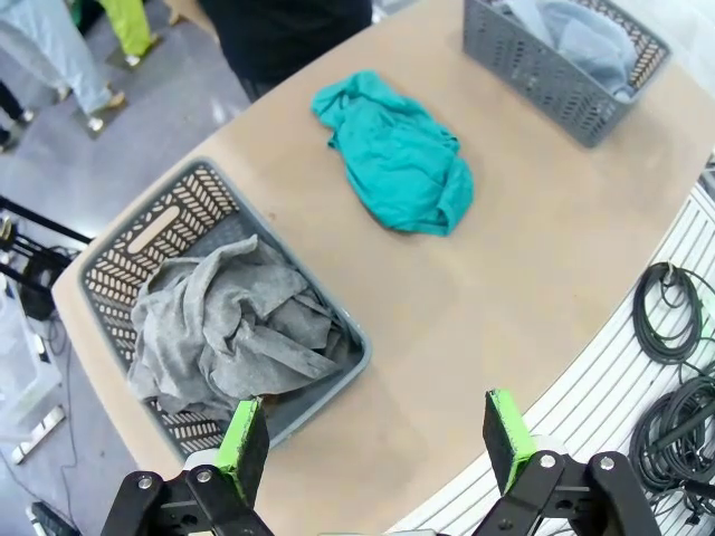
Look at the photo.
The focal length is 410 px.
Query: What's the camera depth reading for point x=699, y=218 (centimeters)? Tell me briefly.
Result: It's 61.1cm away.
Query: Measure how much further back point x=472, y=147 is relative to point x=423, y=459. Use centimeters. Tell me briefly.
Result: Approximately 10.5cm.
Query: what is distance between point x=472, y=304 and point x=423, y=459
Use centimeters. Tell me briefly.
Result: Roughly 19.5cm in a straight line.
